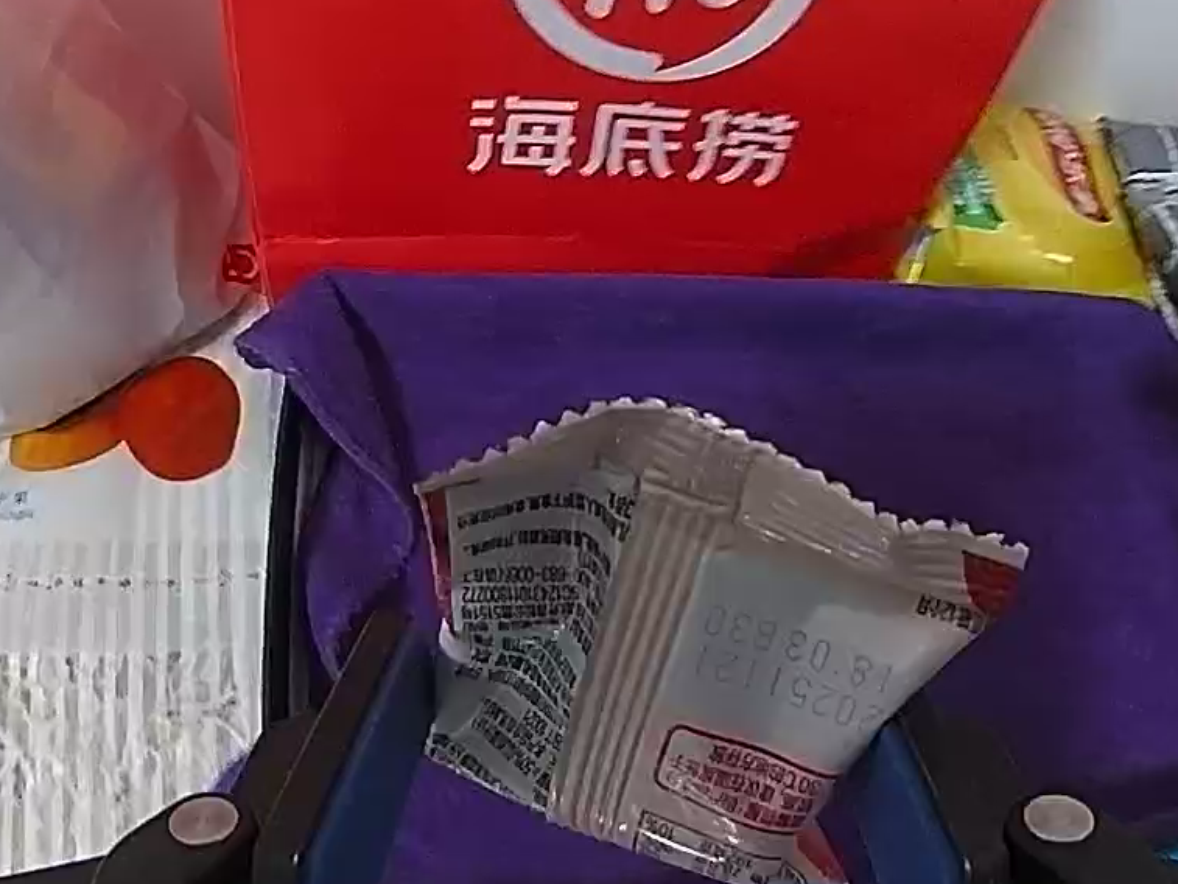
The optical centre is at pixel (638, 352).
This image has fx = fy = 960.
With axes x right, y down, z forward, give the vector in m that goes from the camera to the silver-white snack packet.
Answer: [0.006, 0.024, 0.097]
